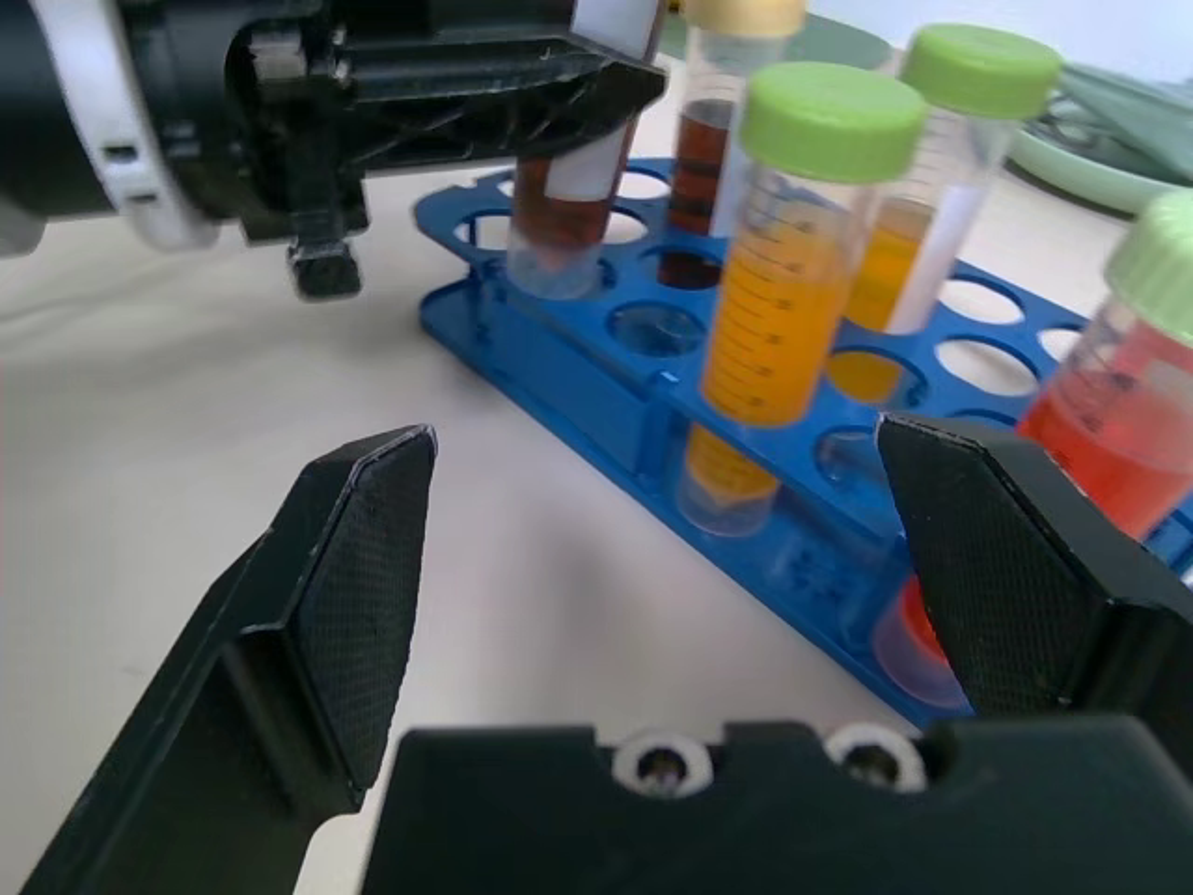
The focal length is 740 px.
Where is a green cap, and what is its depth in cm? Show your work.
Pixel: (822, 120)
Endpoints: (746, 106), (918, 139)
Span in pixels = √((918 − 746)² + (139 − 106)²) = 175 px
Actual span ≈ 3.2 cm
Depth = focal length × actual span ÷ span in pixels = 740 × 3.2 ÷ 175 = 13.5 cm
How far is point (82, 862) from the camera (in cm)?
5.0
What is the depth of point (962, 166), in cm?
18.1
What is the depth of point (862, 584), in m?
0.175
